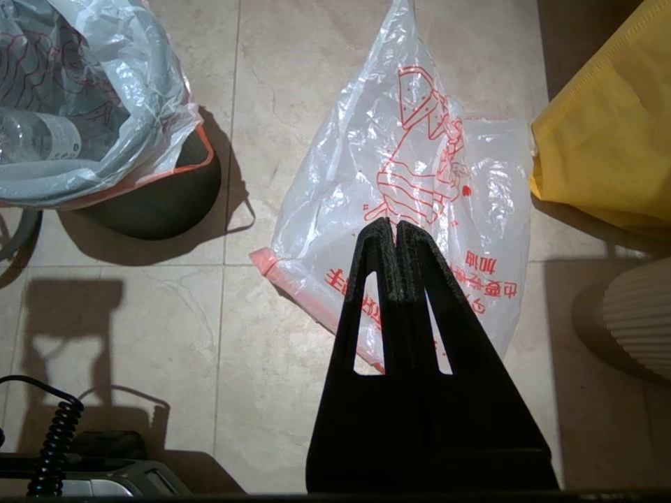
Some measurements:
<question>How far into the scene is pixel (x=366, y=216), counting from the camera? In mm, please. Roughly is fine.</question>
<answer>630 millimeters</answer>
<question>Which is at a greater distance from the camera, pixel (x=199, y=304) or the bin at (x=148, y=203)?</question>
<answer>pixel (x=199, y=304)</answer>
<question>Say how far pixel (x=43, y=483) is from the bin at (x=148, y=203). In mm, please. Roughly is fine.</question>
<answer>312 millimeters</answer>
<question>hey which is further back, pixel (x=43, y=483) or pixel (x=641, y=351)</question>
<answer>pixel (x=641, y=351)</answer>
